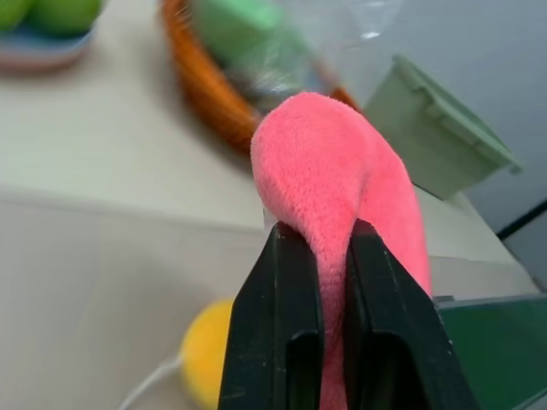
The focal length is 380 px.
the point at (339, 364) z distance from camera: 0.07 meters
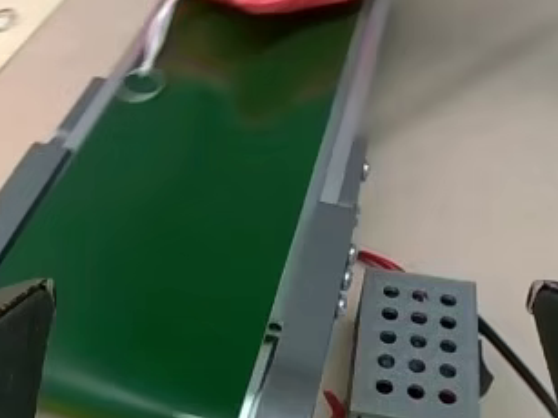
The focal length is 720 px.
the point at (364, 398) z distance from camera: 0.22 meters
